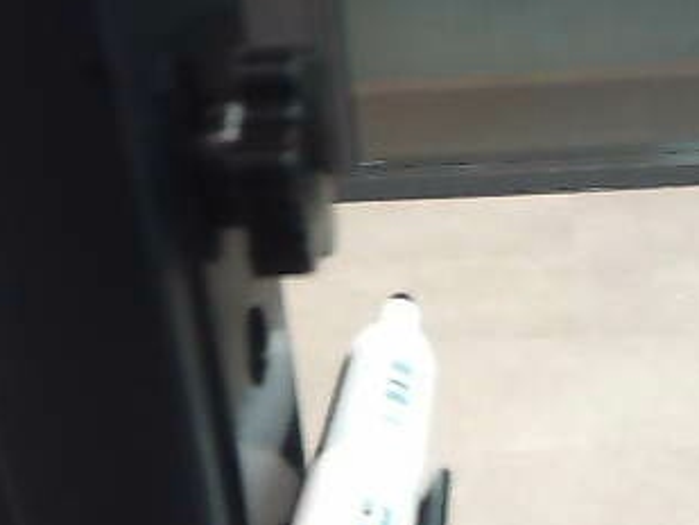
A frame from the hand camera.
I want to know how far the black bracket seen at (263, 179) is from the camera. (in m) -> I'd say 0.088 m.
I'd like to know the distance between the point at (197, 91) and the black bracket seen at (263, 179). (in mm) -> My estimate is 9 mm.
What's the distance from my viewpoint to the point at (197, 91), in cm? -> Roughly 8.8 cm from the viewpoint.
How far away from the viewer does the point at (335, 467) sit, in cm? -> Its depth is about 12.8 cm.
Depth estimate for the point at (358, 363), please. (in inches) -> The depth is 6.0 in.
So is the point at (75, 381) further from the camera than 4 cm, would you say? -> Yep
